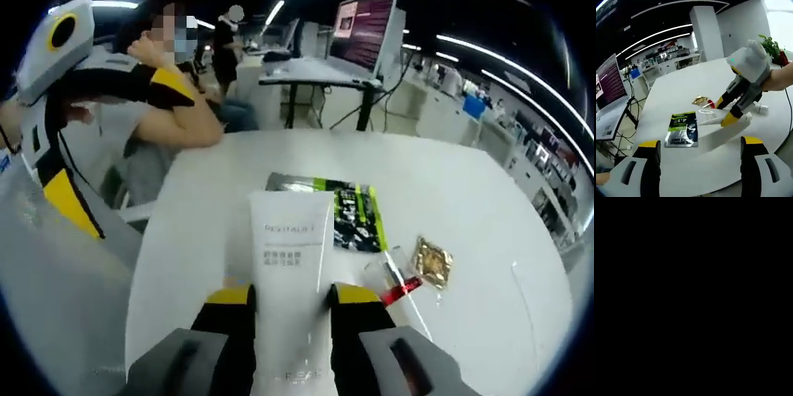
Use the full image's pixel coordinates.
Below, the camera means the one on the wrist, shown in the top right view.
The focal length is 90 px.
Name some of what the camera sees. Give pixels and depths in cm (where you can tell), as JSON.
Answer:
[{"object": "gold packet", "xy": [700, 99], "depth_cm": 42.3}, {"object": "stand", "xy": [628, 112], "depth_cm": 48.8}, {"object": "potted plant", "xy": [771, 46]}, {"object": "table", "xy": [689, 164], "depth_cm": 19.0}, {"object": "small white bottle", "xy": [759, 107], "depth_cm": 25.2}, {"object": "tube", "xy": [710, 120], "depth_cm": 20.4}]

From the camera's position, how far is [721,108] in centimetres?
24.4

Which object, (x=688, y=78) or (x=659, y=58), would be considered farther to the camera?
(x=659, y=58)

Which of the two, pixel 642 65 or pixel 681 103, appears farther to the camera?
pixel 642 65

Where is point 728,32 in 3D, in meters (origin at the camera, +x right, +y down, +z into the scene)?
(1.303, -2.603, 2.512)

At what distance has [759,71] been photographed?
11.6 centimetres

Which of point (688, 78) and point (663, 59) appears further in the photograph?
point (663, 59)

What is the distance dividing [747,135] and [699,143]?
150 millimetres

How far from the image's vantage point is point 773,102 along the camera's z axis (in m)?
0.265

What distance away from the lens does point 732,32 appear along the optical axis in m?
2.352

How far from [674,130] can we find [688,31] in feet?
19.953

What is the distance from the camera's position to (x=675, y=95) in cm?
53.5

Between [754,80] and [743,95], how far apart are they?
0.048 metres

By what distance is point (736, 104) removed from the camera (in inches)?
7.07

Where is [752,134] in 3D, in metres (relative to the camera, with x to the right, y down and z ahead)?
(0.177, 0.110, 0.206)

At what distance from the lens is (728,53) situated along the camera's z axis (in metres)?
3.182

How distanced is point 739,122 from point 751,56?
0.221 m

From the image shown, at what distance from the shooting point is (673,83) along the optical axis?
72.7 centimetres
